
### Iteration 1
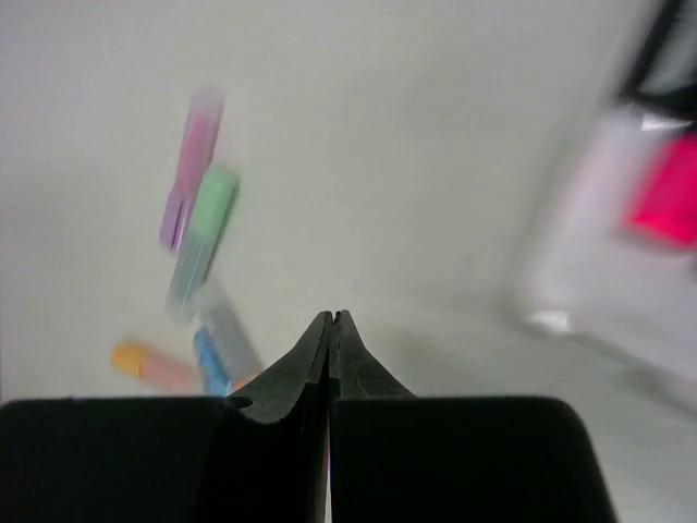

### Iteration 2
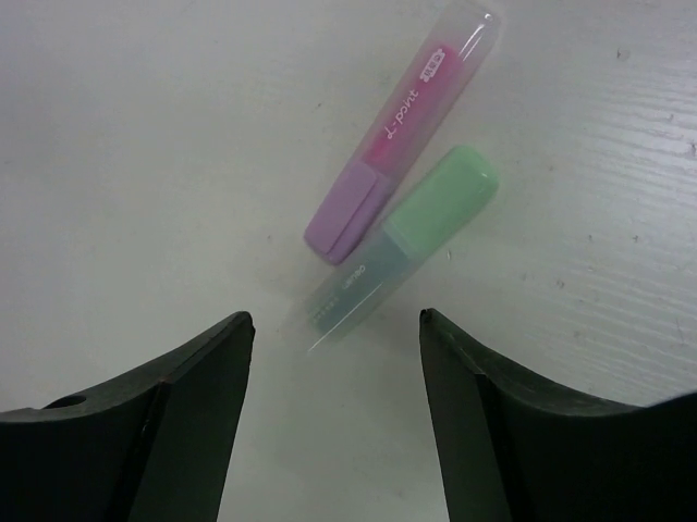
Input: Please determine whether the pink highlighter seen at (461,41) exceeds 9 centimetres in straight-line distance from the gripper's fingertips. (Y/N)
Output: Y
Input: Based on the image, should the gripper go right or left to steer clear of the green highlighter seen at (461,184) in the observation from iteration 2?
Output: Left
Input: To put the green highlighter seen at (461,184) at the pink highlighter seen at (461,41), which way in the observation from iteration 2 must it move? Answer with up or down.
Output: Up
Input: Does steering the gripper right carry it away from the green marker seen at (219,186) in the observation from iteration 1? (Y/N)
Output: Y
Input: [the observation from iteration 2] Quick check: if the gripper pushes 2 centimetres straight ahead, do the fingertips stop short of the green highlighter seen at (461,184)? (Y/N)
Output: Y
